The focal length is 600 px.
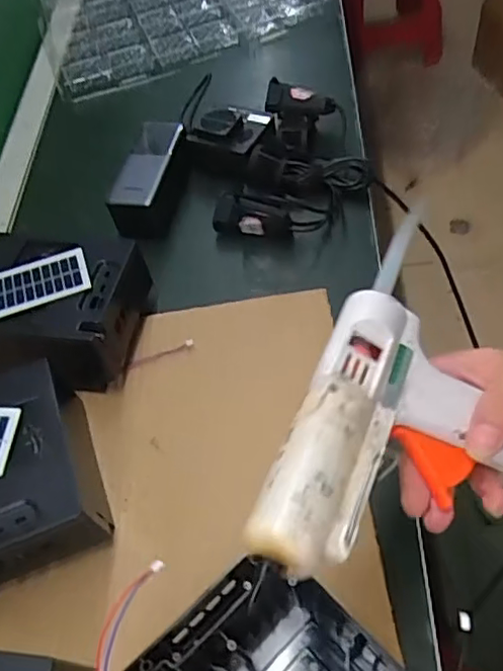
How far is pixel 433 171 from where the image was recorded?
66.02 inches

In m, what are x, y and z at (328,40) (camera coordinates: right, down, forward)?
(0.107, -0.406, 0.843)

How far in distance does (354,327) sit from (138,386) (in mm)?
260

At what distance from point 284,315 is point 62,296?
195 millimetres

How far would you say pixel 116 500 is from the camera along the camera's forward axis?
1.577ft

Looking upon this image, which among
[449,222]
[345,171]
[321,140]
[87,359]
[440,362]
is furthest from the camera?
[449,222]

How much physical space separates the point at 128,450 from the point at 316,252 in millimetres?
275

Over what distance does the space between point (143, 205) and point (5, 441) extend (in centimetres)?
28.2

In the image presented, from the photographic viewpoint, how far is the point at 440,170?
167.3 cm

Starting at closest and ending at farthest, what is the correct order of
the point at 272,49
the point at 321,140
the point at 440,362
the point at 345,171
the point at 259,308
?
the point at 440,362 → the point at 259,308 → the point at 345,171 → the point at 321,140 → the point at 272,49

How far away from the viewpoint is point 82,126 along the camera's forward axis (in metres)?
0.774

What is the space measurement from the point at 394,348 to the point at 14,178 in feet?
1.821

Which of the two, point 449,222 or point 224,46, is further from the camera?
point 449,222

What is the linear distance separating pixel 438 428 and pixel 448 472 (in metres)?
0.024

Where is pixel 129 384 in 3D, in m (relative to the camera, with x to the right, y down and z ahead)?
(-0.109, 0.044, 0.543)

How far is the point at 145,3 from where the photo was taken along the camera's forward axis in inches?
36.78

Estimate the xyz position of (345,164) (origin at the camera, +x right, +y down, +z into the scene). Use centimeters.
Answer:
(10.0, -18.0, 63.8)

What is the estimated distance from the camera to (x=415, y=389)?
0.339 metres

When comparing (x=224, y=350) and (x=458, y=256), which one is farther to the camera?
(x=458, y=256)

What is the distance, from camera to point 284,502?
0.886 ft

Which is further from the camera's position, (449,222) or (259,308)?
(449,222)

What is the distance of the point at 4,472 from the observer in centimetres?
42.7

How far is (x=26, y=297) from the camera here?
1.677 ft
